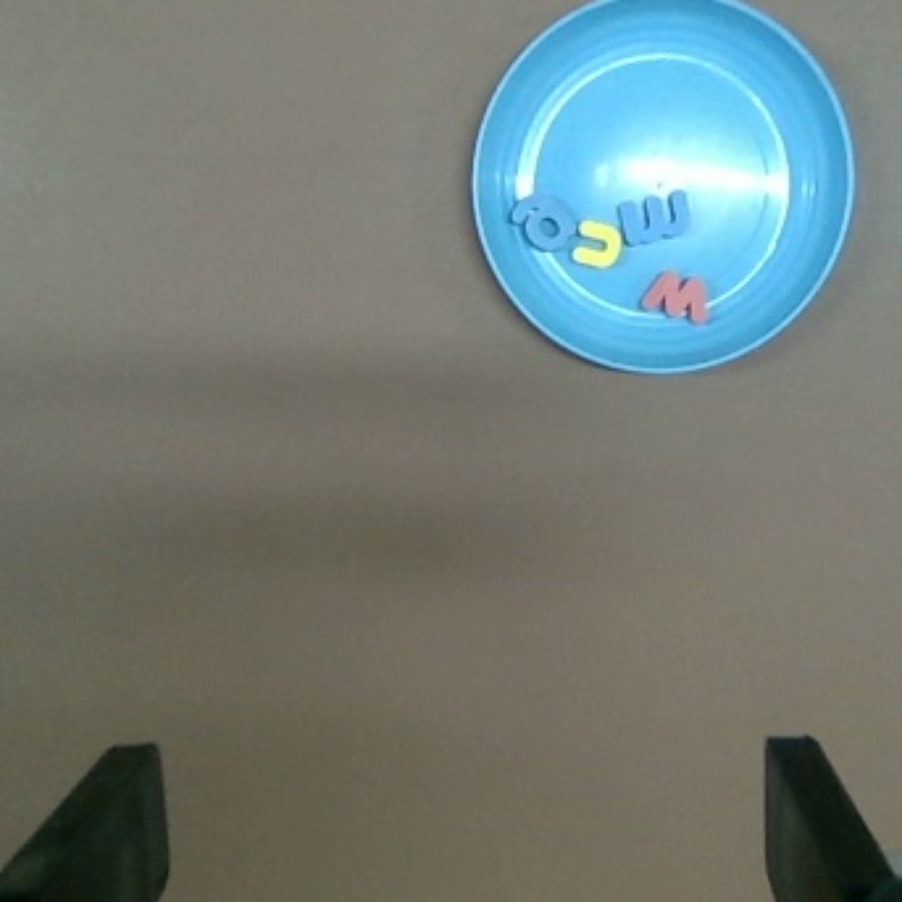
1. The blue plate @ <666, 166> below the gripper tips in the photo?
No.
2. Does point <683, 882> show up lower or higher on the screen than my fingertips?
Lower.
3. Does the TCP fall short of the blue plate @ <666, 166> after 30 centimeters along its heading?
Yes.
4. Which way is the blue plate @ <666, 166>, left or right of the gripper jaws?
right
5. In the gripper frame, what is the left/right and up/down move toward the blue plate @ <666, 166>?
Right by 8.5 centimeters and up by 13.0 centimeters.
